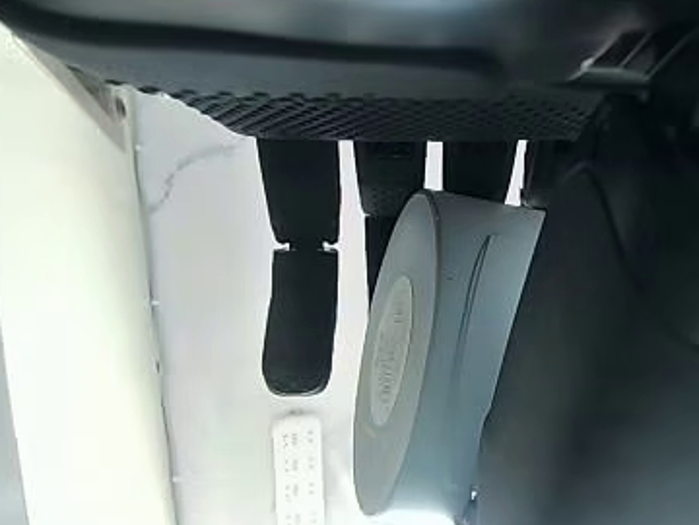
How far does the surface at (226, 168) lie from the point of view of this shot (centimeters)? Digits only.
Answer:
79.6
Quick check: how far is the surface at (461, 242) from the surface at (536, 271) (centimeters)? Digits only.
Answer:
2.8
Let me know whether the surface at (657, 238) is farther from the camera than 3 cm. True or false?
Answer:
true
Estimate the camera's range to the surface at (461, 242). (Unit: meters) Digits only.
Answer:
0.102
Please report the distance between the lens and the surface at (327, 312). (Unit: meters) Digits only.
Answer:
0.160
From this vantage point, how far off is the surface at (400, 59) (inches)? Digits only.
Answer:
2.3
